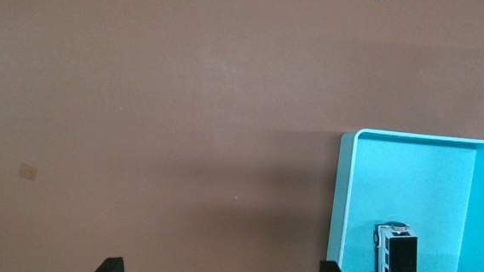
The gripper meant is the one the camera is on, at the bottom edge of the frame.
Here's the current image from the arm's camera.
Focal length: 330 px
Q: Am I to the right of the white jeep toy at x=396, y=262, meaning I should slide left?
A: No.
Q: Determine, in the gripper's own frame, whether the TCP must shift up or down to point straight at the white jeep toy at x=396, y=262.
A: It's down.
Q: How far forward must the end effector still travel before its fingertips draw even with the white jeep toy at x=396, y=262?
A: I'd say 0.321 meters.
